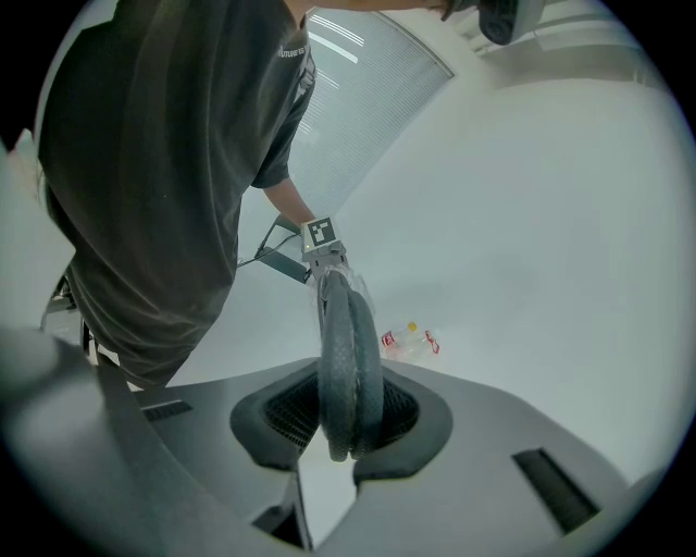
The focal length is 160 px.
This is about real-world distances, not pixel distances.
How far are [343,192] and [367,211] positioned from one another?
0.366 metres

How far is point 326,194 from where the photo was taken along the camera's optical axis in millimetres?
1260

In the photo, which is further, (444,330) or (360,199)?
(360,199)

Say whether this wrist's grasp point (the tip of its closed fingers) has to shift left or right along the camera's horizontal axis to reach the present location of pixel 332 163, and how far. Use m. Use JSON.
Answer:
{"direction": "left", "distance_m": 0.105}

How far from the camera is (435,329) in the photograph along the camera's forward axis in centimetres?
44.9

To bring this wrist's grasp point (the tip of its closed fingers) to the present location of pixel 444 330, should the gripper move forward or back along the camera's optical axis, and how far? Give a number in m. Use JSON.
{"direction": "forward", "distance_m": 0.318}

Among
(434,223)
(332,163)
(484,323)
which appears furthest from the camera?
(332,163)

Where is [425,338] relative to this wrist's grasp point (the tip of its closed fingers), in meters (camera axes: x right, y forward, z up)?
(0.248, 0.348, -0.137)

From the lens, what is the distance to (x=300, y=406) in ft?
0.229

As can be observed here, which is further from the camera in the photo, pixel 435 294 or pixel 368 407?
pixel 435 294

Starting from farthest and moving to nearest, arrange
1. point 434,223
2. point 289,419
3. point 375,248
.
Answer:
point 375,248, point 434,223, point 289,419

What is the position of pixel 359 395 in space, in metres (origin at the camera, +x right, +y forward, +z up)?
(0.006, 0.067, -0.056)

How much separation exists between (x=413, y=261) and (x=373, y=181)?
0.844m

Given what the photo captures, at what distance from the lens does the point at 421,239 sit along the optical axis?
25.12 inches

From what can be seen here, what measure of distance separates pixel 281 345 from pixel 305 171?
125.2 cm

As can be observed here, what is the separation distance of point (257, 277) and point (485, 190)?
0.896 meters

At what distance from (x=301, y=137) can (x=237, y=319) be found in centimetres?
130.9

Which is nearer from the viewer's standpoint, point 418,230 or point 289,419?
point 289,419

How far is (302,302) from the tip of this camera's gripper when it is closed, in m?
0.551

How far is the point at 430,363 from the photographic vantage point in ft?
1.340

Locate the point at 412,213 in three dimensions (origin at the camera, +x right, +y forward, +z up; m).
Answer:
(0.314, 0.722, 0.298)

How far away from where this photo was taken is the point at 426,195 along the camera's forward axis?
68.6 centimetres

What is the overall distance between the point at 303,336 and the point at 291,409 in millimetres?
535

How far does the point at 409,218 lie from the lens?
0.729m

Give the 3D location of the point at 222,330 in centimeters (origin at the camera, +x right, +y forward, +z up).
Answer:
(-34.4, 37.9, -14.9)

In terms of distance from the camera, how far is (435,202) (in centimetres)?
63.4

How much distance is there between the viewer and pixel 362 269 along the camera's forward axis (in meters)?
0.876
